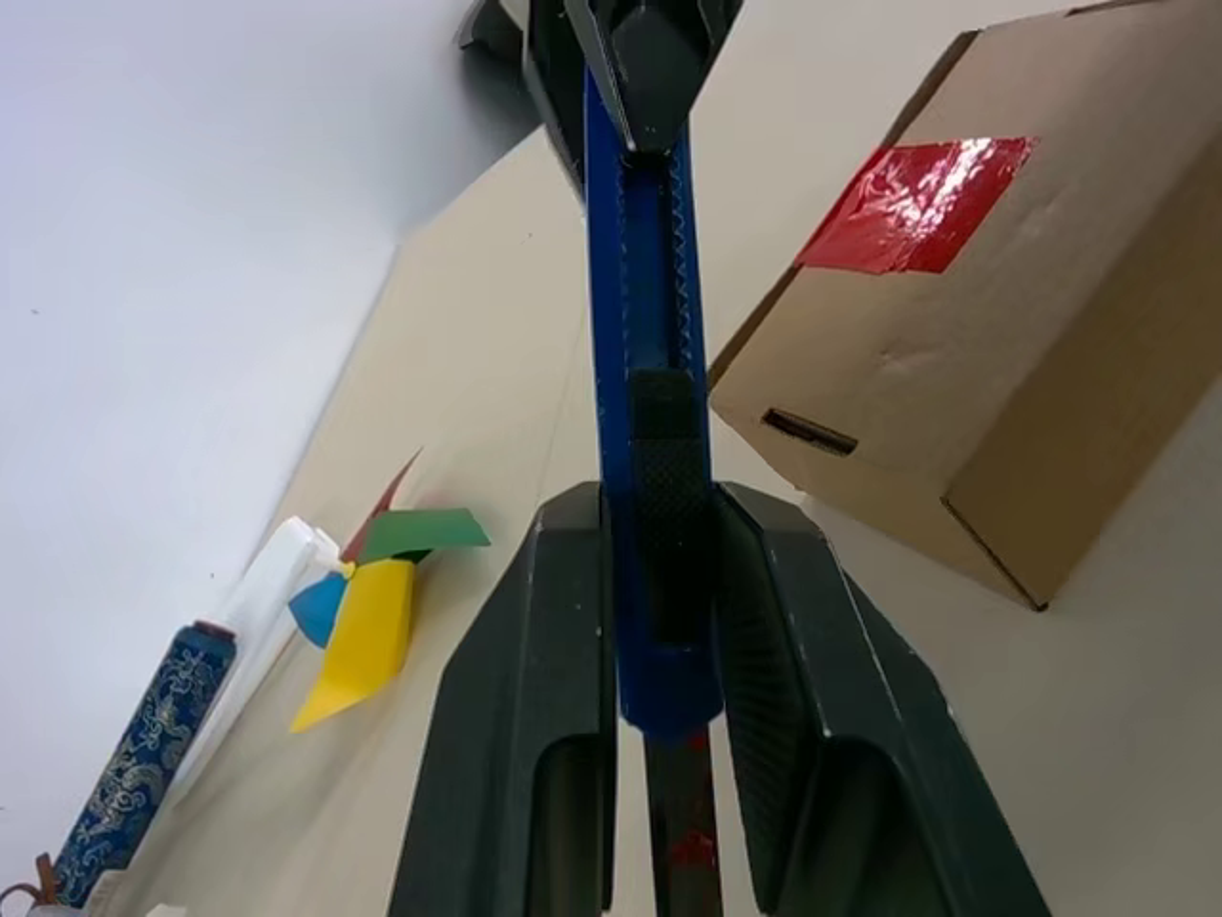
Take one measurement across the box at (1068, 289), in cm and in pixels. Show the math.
Physical size ≈ 9.8 cm
Opposite edges: (880, 149), (1204, 391)
Apparent size = √((1204 - 880)² + (391 - 149)²) = 404 px
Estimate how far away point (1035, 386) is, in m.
0.143
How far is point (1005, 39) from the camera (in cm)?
19.3
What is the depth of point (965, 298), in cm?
16.0
